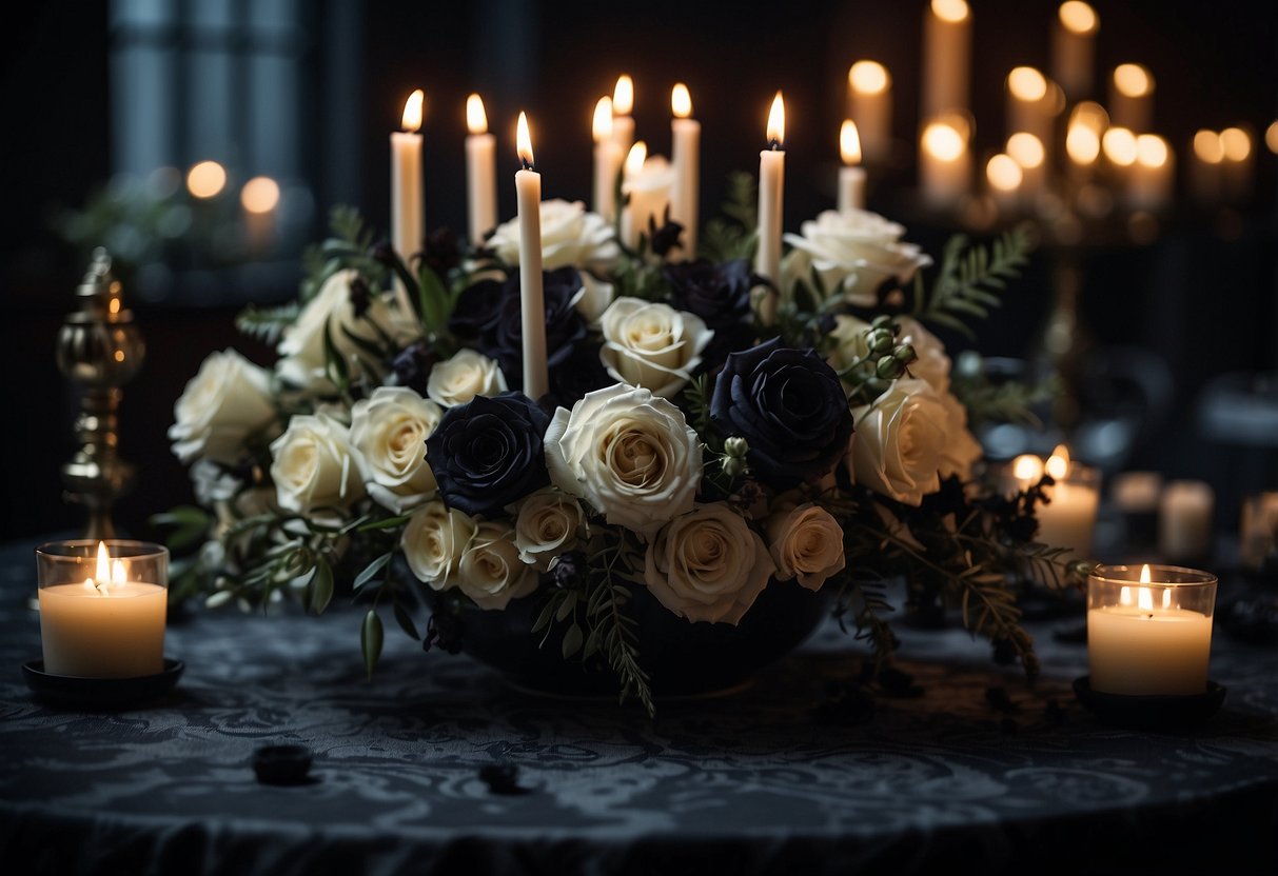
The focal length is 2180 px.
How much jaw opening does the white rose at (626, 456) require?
About 0.09 m
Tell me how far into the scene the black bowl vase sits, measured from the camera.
About 1.27 m
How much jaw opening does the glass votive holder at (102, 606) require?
About 0.08 m
